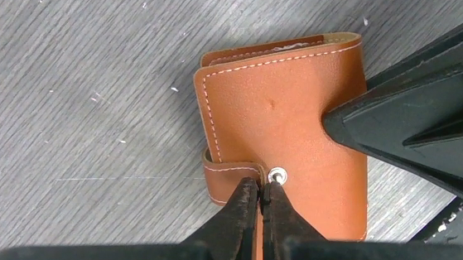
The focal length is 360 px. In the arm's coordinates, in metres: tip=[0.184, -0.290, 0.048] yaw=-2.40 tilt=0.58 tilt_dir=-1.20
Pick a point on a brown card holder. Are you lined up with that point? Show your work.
Brown card holder: at (270, 85)
Where the gripper would land: (243, 155)
Error right in the picture ≈ 0.007 m
Error up in the picture ≈ 0.040 m
Picture right, in the arm's axes = (cos(yaw), sin(yaw)) = (cos(-2.40), sin(-2.40)) = (-0.737, -0.675)
Picture up, in the arm's axes = (-sin(yaw), cos(yaw)) = (0.675, -0.737)
Move = error right · picture right + error up · picture up = 0.007 · (-0.737, -0.675) + 0.040 · (0.675, -0.737) = (0.022, -0.034) m
Target = tip + move = (0.184, -0.290) + (0.022, -0.034) = (0.206, -0.324) m
Distance to move = √(0.022² + (-0.034)²) = 0.040 m
Lined up (within 0.02 m)? 0.040 ≥ 0.02, so no
